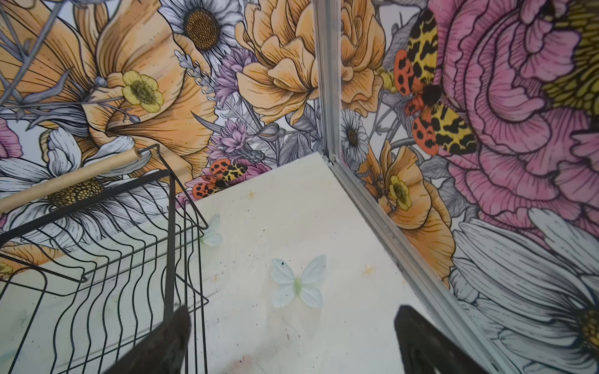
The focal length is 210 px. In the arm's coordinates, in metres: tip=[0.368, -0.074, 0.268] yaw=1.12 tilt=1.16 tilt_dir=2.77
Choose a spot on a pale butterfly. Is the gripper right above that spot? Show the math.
Pale butterfly: at (298, 282)
Going straight down, the gripper lands at: (325, 361)
Gap right in the picture ≈ -0.036 m
Gap up in the picture ≈ 0.106 m
Picture right, in the arm's axes = (cos(yaw), sin(yaw)) = (cos(1.12), sin(1.12)) = (0.436, 0.900)
Picture up, in the arm's axes = (-sin(yaw), cos(yaw)) = (-0.900, 0.436)
Move = gap right × picture right + gap up × picture up = -0.036 × (0.436, 0.900) + 0.106 × (-0.900, 0.436) = (-0.111, 0.014) m
Goal = tip + move = (0.368, -0.074) + (-0.111, 0.014) = (0.257, -0.060) m
Distance to move = √((-0.111)² + 0.014²) = 0.112 m
Lined up (within 0.02 m)? 0.112 ≥ 0.02, so no
